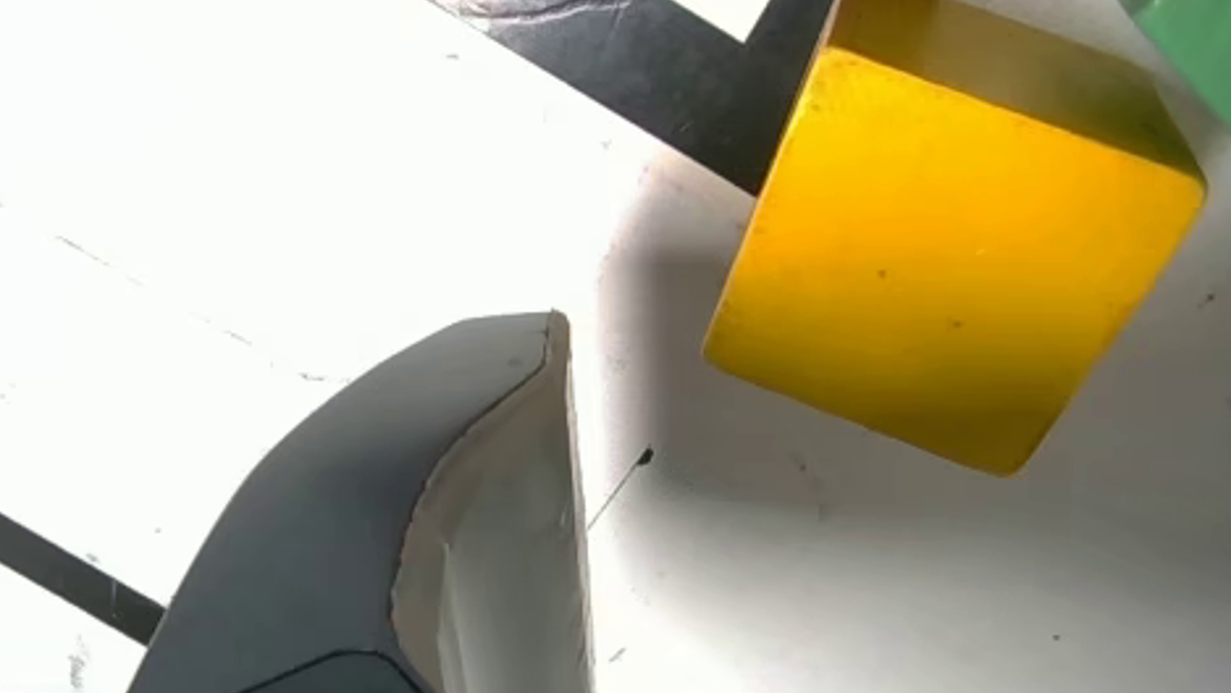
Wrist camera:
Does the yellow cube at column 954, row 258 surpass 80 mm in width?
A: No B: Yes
A

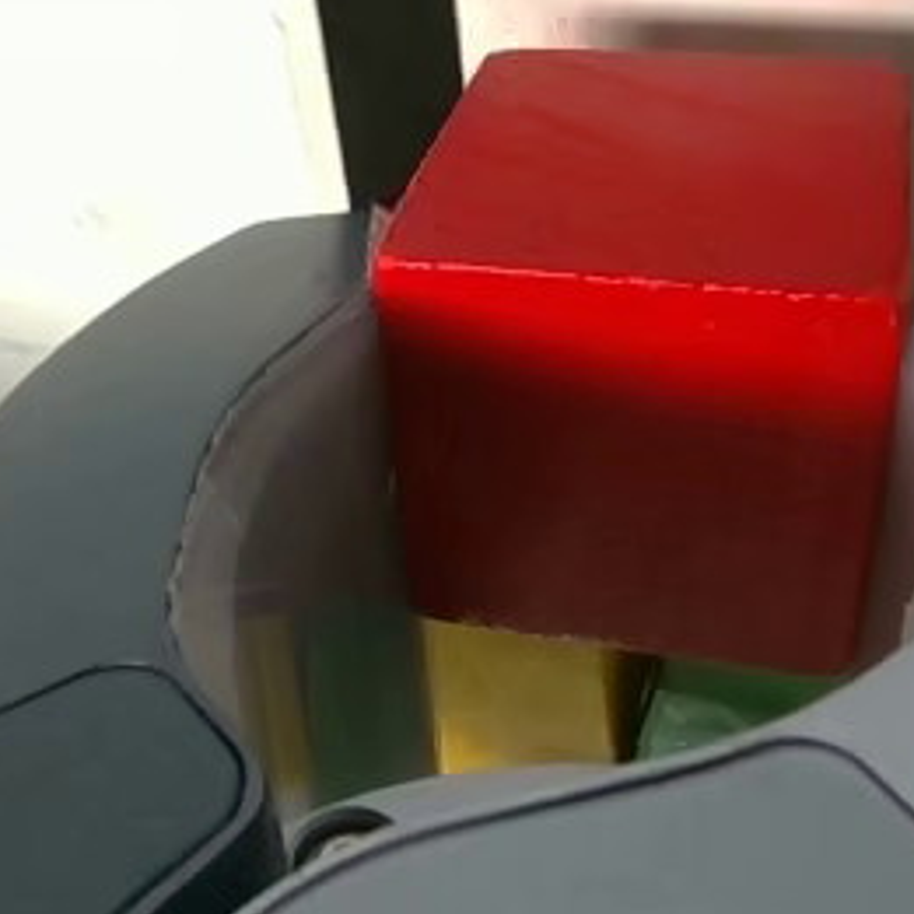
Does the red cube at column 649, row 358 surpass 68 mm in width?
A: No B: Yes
A

